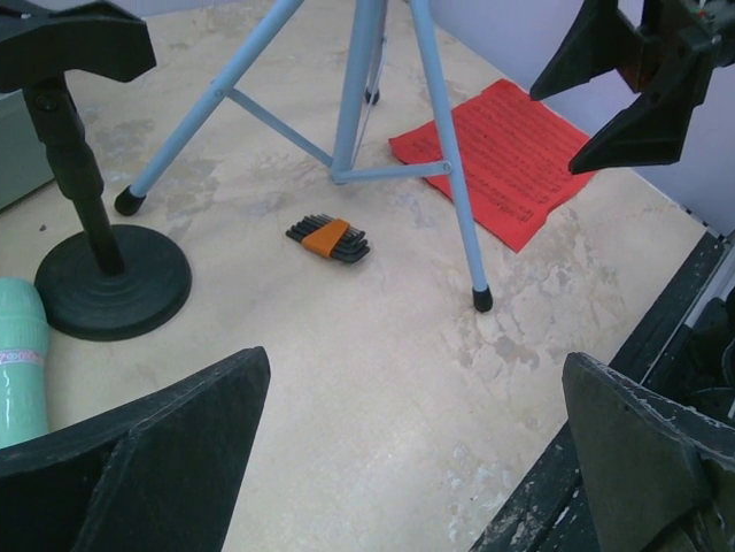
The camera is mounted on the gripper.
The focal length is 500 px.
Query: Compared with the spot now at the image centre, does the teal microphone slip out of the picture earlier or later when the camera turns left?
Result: later
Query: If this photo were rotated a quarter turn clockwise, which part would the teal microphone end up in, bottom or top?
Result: top
